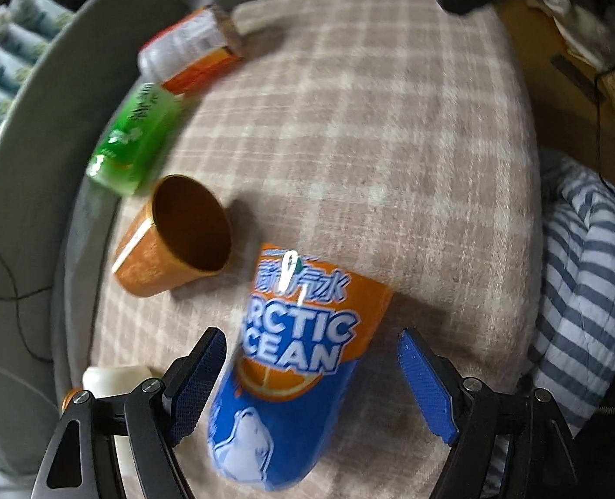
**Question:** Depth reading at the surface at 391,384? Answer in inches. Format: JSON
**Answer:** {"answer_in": 5.3}

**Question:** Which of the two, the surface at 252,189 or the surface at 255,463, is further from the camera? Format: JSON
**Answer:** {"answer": "surface at 252,189"}

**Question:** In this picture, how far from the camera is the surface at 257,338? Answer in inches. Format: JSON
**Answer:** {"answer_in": 4.0}

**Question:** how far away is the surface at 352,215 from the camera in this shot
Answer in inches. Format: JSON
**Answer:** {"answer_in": 6.4}

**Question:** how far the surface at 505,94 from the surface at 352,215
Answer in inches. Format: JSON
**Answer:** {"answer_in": 6.2}

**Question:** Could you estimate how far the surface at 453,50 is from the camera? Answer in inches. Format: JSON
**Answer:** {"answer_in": 6.1}

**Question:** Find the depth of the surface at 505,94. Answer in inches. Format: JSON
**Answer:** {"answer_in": 5.3}

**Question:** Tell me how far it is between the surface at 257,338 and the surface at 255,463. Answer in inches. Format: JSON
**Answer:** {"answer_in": 2.4}

